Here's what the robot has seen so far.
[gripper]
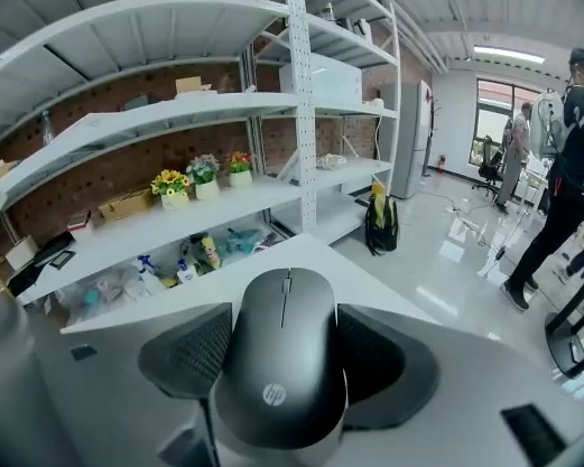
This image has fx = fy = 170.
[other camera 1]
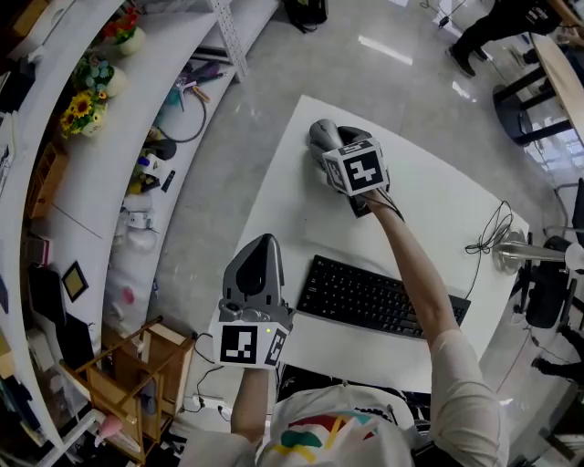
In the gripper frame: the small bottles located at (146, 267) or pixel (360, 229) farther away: Pixel (360, 229).
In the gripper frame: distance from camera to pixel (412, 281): 105.9 cm.
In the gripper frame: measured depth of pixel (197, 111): 43.5 cm.
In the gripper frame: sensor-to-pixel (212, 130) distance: 99.9 cm.
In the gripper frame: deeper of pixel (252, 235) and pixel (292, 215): Pixel (292, 215).
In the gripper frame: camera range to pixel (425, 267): 114.6 cm.
